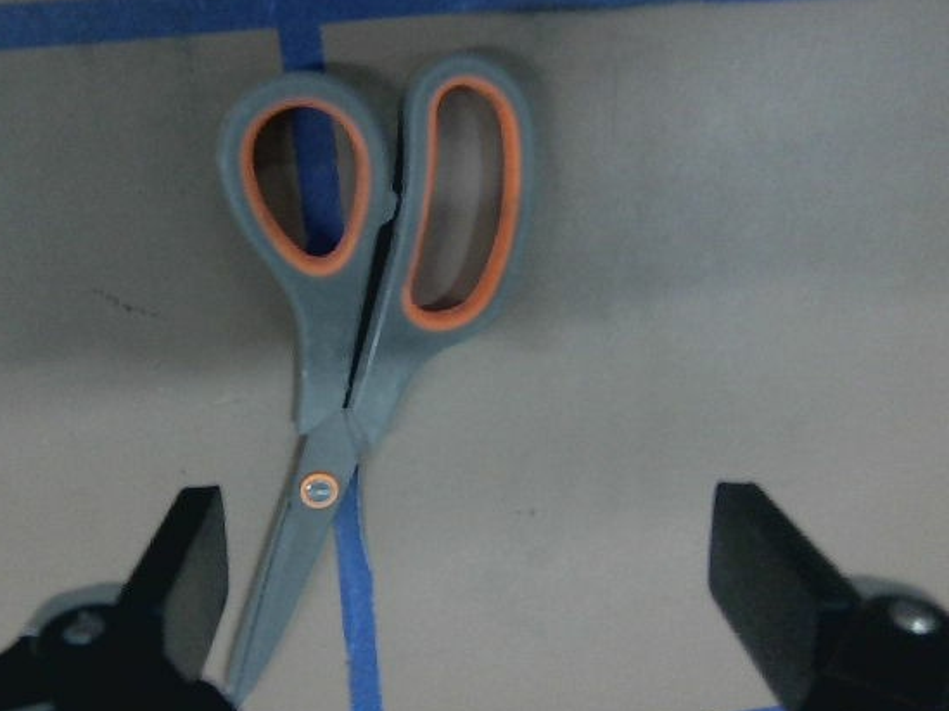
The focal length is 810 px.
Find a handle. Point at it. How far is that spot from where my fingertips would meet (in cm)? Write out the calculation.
Where the fingertips would meet: pixel (468, 498), depth ≈ 15.9 cm
Handle: pixel (408, 331), depth ≈ 21.0 cm
Forward = object depth - fingertip depth = 21.0 - 15.9 = 5.1 cm
Right of the fingertips ≈ -1.2 cm
Down from the fingertips ≈ -3.1 cm
Distance = √(forward² + right² + down²) = √(5.1² + (-1.2)² + (-3.1)²) = 6.1 cm
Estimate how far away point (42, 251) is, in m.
0.20
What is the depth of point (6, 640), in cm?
22.8
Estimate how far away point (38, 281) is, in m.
0.20
